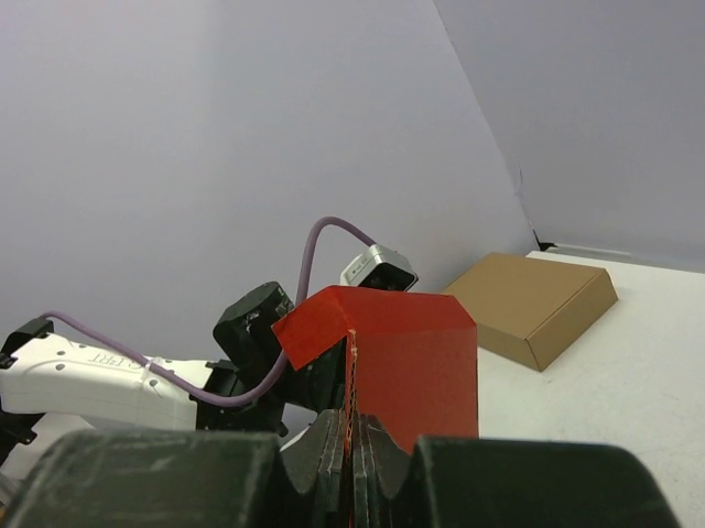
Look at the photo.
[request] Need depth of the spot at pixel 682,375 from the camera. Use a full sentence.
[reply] In camera coordinates, the spot at pixel 682,375 has a depth of 49.9 centimeters.
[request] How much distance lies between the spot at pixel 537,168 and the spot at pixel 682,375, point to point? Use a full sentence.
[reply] In the real scene, the spot at pixel 537,168 and the spot at pixel 682,375 are separated by 48.2 centimeters, point to point.
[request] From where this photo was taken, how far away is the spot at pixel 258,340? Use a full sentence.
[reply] From the lens, the spot at pixel 258,340 is about 36.2 centimeters away.
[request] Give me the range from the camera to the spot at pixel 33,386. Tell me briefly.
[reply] The depth of the spot at pixel 33,386 is 38.5 centimeters.
